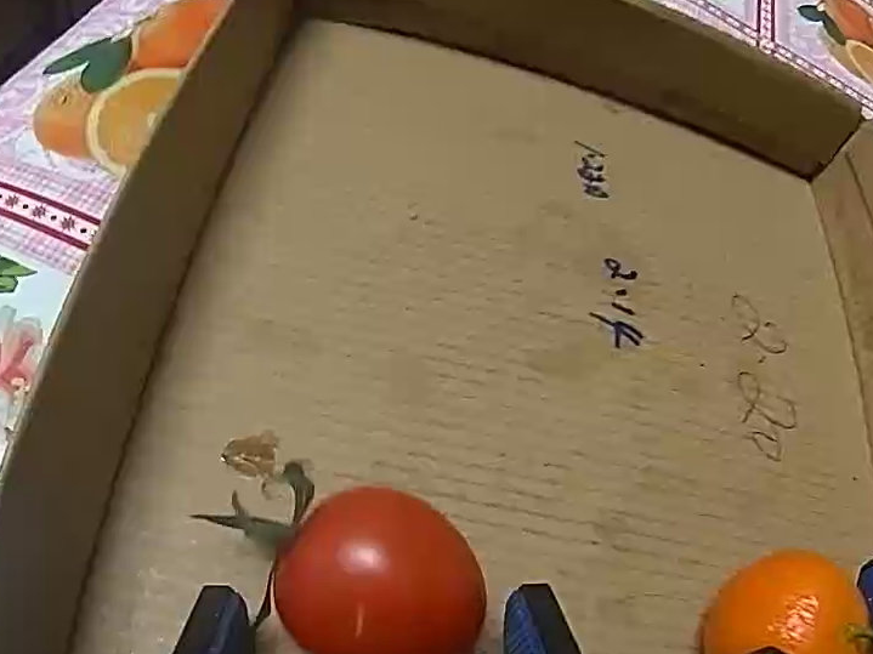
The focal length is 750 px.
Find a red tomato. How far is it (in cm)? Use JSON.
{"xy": [378, 603], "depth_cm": 11.1}
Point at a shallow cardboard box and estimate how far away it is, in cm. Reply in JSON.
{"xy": [122, 295], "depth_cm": 13.4}
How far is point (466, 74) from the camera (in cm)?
21.4
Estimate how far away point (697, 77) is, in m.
0.211
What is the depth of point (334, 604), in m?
0.112
